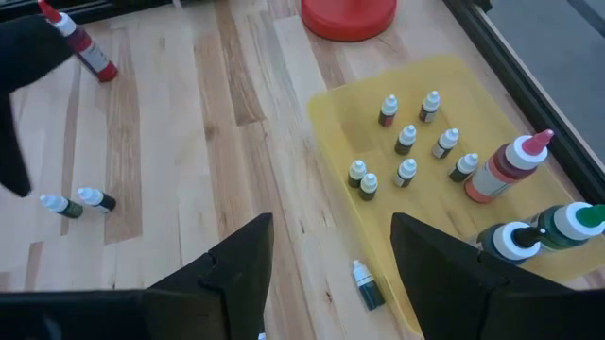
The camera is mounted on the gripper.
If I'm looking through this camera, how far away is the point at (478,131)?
Roughly 37.9 cm.
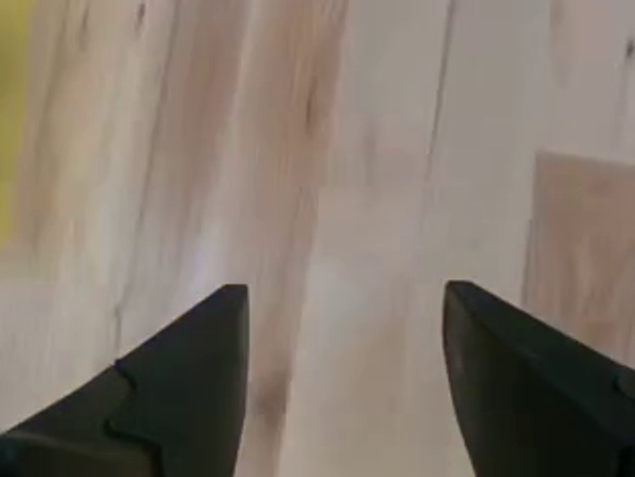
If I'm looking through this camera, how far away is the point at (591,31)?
Roughly 27.9 cm.
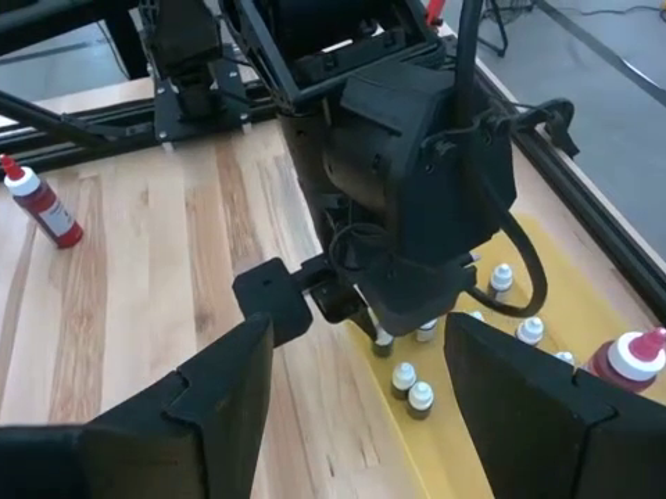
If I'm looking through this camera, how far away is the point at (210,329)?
Roughly 42.0 cm.
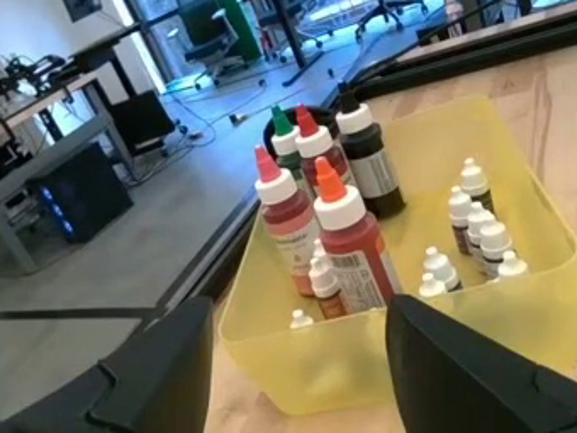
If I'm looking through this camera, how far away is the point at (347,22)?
Roughly 480.9 cm.
